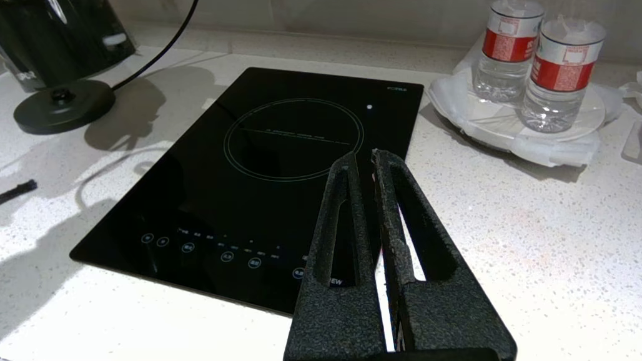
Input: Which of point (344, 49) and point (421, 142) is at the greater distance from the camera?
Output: I think point (344, 49).
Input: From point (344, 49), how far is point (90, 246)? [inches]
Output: I'd say 19.6in.
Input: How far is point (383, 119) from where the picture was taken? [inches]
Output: The camera is 22.9in from point (383, 119).
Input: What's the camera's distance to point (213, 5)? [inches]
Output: Somewhere near 29.7in.
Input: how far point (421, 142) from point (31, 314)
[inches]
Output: Best guess: 18.6in.
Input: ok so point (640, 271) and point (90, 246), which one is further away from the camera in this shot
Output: Probably point (90, 246).
